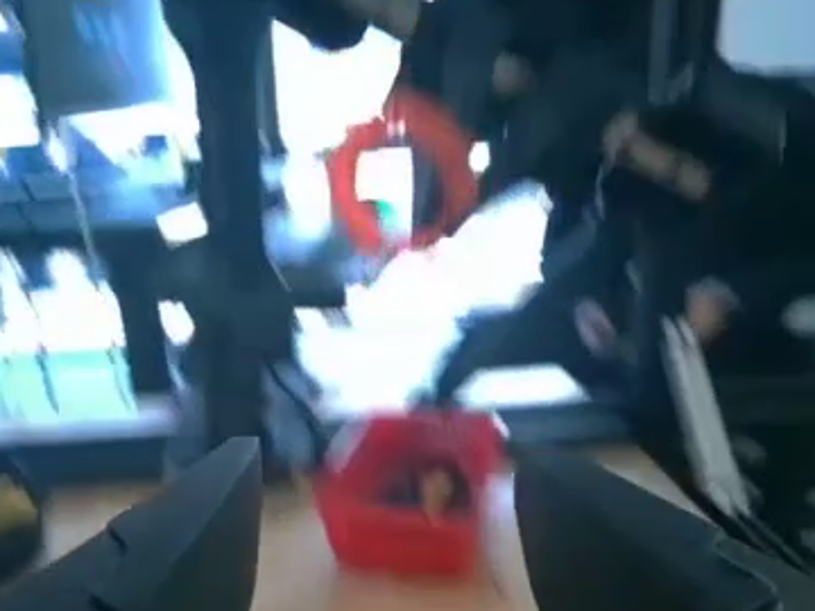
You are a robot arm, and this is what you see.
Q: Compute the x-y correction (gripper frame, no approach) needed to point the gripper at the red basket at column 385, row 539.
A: right by 3.2 cm / down by 22.8 cm
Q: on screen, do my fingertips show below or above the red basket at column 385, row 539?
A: above
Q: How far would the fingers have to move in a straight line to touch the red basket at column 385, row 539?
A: 38.7 cm
